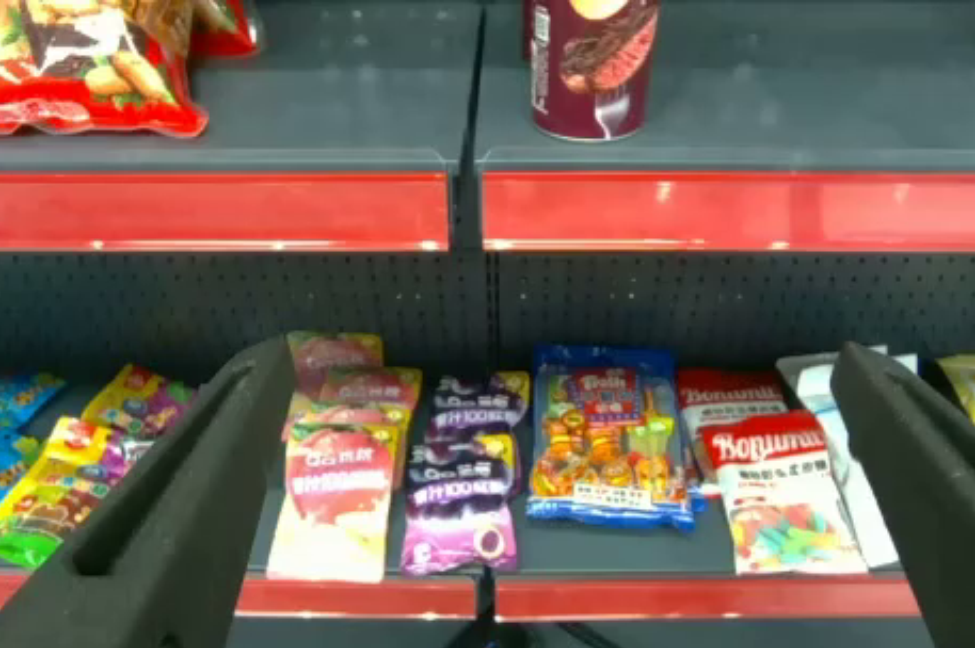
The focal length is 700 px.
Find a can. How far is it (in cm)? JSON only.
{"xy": [589, 33], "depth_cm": 34.3}
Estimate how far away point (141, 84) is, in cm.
38.9
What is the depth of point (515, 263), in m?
0.750
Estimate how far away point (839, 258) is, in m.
0.756
